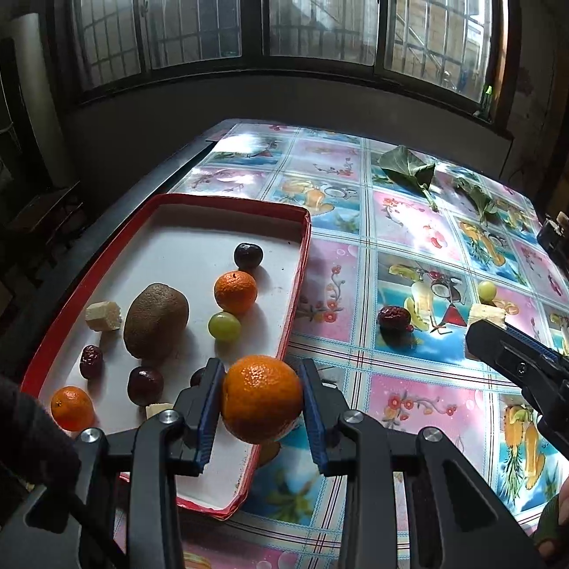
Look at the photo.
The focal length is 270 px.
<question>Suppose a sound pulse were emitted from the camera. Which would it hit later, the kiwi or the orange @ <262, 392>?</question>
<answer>the kiwi</answer>
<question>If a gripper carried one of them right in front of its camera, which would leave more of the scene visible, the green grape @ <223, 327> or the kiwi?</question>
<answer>the green grape</answer>
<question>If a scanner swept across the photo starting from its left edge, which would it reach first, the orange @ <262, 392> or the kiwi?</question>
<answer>the kiwi</answer>
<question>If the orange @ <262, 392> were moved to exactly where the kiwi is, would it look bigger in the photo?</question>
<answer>no</answer>
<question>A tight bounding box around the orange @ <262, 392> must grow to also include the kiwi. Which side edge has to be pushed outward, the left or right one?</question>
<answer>left</answer>
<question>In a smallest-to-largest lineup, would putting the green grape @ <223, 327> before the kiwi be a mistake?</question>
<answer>no</answer>
